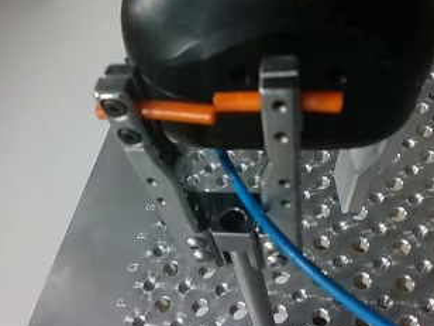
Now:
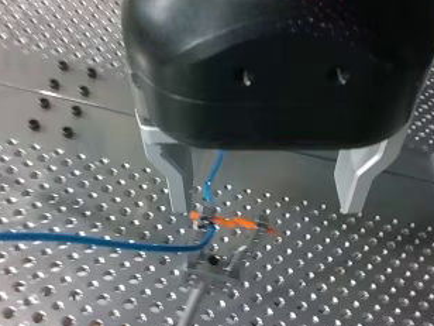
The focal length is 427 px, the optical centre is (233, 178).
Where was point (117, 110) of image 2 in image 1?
out of view
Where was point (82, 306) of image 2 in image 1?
out of view
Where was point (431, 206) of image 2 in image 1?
out of view
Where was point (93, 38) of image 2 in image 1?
out of view
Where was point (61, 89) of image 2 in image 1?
out of view
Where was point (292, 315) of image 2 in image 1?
out of view
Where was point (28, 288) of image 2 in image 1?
out of view
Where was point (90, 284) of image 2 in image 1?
out of view
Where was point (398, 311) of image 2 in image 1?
out of view
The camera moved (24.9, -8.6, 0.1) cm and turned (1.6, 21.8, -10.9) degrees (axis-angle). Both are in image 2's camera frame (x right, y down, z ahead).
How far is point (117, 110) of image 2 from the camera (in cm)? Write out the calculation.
Same point in image 1: out of view, so can't triangulate
Depth ≈ 44.4 cm
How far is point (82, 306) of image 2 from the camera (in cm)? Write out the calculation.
Same point in image 1: out of view, so can't triangulate
Depth ≈ 31.5 cm
